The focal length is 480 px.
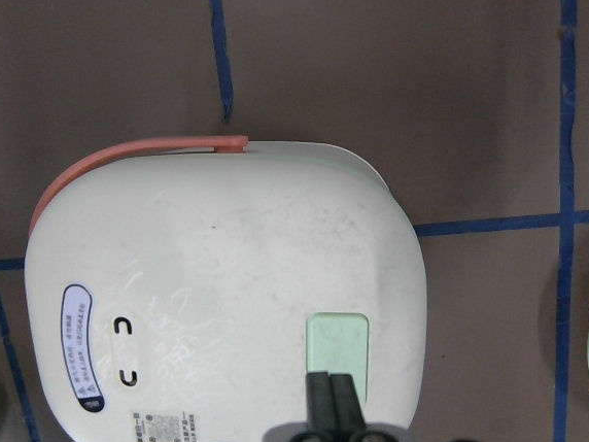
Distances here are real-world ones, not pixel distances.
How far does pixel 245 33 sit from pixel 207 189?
0.655ft

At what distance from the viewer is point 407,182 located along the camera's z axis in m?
0.362

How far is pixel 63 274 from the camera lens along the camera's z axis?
0.205 meters

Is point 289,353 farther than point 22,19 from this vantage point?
No

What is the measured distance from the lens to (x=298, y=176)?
195 mm

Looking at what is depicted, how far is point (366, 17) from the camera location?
0.338 metres

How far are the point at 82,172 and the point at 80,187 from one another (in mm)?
30

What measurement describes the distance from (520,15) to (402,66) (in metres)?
0.085

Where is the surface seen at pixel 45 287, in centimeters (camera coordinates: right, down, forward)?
(-10.9, 2.9, 20.8)

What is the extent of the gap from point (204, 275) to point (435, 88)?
0.234 metres

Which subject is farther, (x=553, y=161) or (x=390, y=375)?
(x=553, y=161)

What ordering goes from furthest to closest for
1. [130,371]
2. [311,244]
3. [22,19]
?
[22,19], [130,371], [311,244]

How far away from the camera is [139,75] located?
0.367m

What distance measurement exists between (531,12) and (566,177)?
0.119 m

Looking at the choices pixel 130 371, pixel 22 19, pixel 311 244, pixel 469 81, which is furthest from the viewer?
pixel 22 19

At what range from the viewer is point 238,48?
35.4 centimetres

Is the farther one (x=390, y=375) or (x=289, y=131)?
(x=289, y=131)

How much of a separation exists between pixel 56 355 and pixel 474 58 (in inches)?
12.48

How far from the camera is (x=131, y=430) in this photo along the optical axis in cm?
21.9

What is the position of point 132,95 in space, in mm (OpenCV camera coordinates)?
(-126, -98, 371)

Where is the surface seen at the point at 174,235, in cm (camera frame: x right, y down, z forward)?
(-4.9, 0.6, 19.5)

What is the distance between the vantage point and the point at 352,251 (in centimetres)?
19.0

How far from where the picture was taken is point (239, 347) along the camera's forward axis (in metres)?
0.202
